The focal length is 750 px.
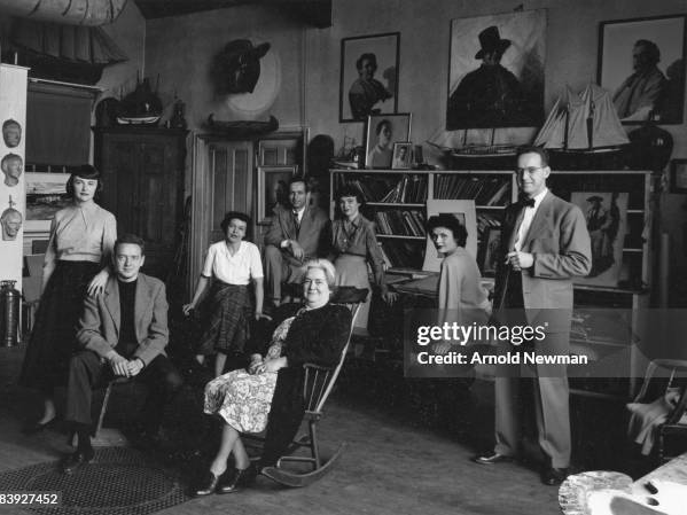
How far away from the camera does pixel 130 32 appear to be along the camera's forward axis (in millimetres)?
9693

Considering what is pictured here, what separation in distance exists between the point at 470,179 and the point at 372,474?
3.64 metres

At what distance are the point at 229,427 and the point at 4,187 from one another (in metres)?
4.58

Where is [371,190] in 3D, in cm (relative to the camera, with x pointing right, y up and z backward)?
(28, 67, -756)

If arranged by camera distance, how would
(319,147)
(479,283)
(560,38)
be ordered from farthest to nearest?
1. (319,147)
2. (560,38)
3. (479,283)

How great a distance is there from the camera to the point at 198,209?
9431 millimetres

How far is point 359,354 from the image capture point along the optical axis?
20.7 feet

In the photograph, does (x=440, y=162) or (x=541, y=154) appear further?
(x=440, y=162)

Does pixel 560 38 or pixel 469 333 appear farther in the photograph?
pixel 560 38

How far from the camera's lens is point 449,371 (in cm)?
545

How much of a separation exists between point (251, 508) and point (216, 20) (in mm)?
7166

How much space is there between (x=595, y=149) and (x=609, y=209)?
1.68 feet

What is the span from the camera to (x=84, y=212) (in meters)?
4.58

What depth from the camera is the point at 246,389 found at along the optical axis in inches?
144

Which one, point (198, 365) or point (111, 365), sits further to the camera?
point (198, 365)

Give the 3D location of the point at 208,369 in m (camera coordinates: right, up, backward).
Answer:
(-1.10, -0.91, -6.10)

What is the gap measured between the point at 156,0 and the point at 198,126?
5.39 feet

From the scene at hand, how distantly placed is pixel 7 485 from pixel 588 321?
426 cm

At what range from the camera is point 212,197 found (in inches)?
370

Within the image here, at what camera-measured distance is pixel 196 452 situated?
4.31m

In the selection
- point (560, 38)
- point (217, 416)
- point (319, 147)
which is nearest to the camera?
point (217, 416)

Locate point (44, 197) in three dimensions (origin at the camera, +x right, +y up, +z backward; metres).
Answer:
(-3.31, 0.66, -8.32)

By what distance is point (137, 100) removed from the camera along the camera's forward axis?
9.17 metres
